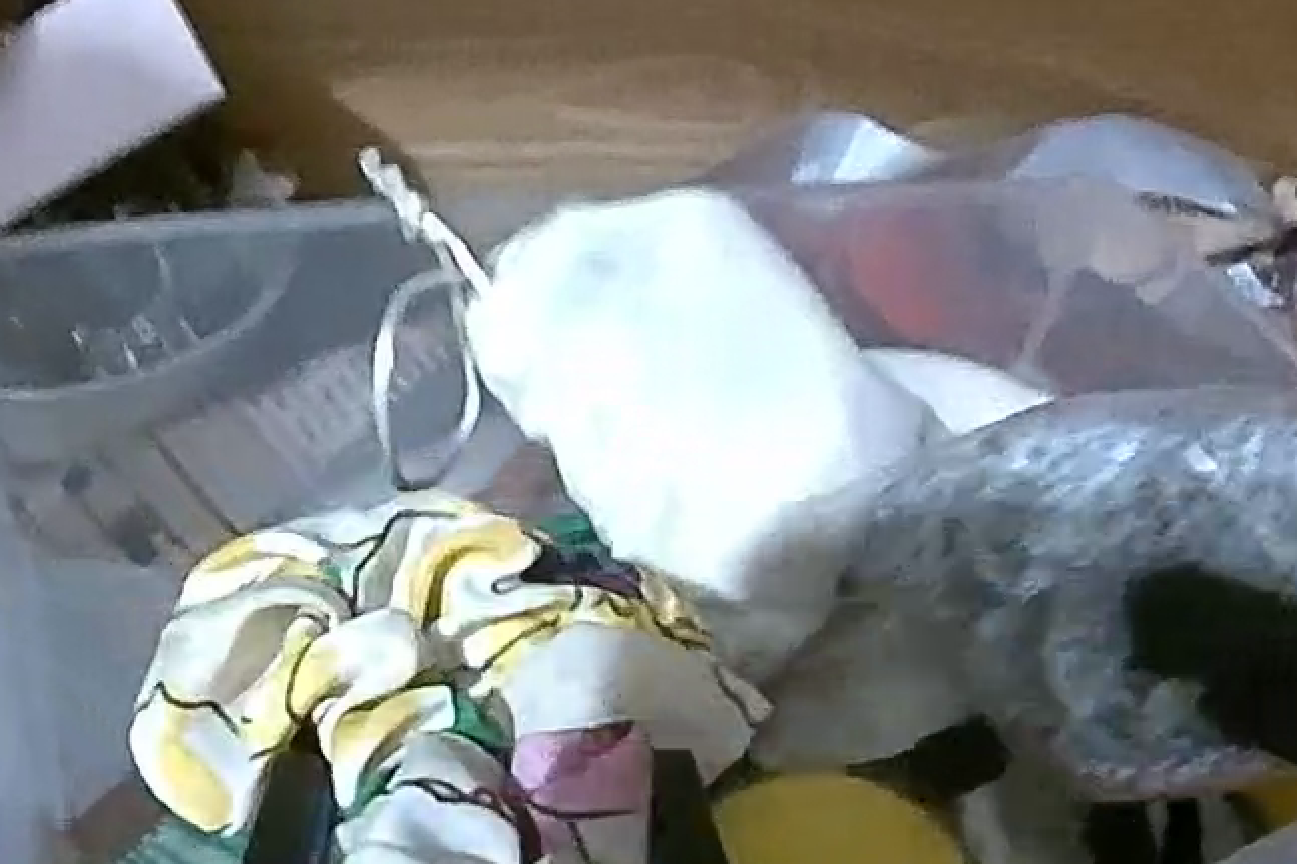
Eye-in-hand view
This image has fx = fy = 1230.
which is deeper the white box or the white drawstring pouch white box
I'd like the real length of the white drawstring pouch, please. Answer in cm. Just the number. 7.0
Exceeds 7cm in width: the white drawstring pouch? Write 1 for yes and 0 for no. 0
